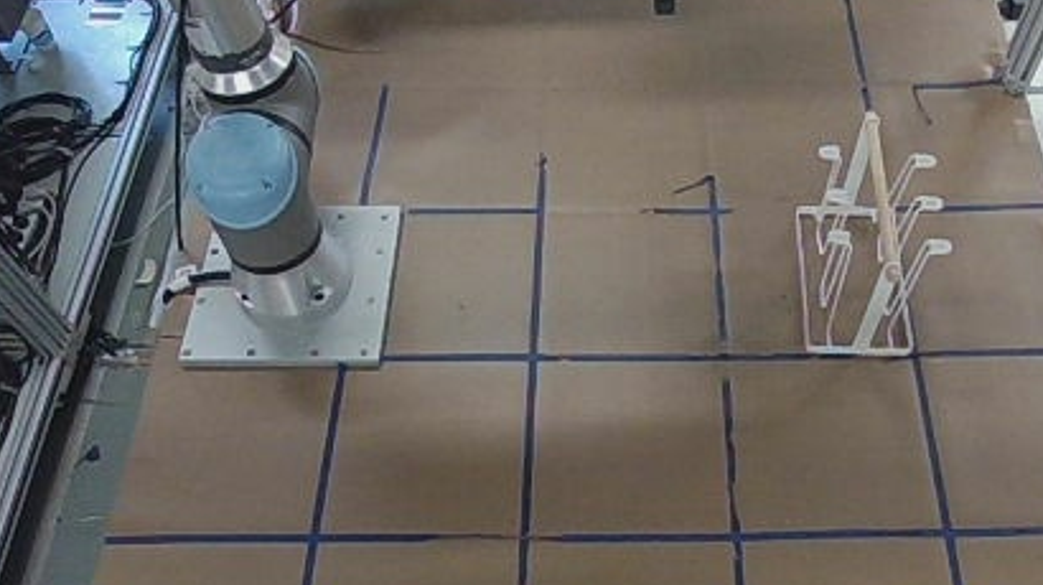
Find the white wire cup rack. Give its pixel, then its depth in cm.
(863, 258), 123.4 cm
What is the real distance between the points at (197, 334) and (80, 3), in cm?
188.5
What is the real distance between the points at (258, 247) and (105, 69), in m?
1.766
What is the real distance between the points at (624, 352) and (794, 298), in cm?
23.5
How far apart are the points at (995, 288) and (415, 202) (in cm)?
79.1
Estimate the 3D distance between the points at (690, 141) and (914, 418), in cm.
52.3
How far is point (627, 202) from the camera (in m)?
1.308
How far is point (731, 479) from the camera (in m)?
1.094
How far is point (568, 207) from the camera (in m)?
1.305
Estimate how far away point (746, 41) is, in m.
1.466
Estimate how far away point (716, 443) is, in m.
1.118
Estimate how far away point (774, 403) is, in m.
1.148
